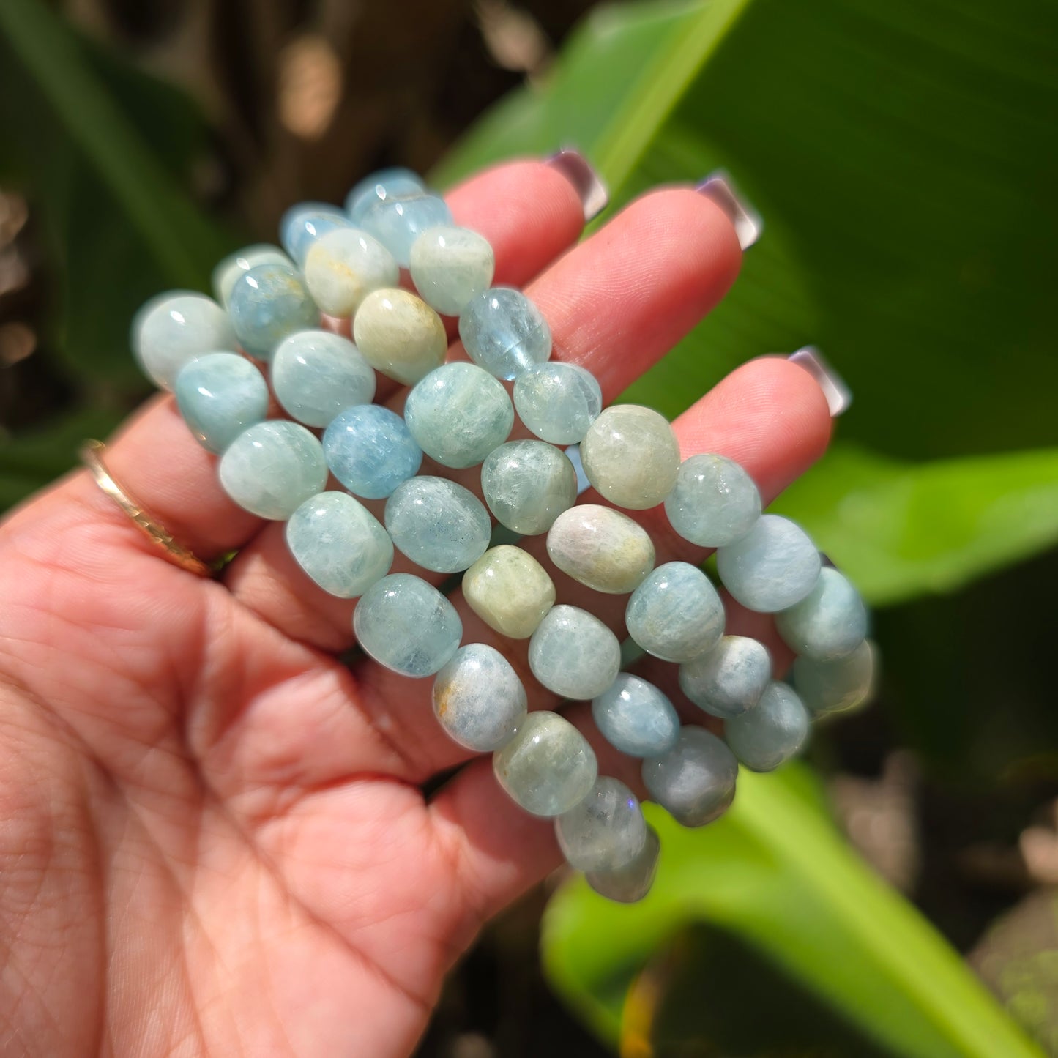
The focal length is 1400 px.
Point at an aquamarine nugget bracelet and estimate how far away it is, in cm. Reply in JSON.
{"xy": [520, 503], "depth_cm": 13.4}
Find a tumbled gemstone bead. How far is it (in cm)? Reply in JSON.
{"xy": [458, 414], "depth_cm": 13.4}
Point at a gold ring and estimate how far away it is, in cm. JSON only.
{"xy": [140, 513], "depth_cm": 14.0}
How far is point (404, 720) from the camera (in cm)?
14.7
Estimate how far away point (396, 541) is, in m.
0.14
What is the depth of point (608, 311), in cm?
14.2
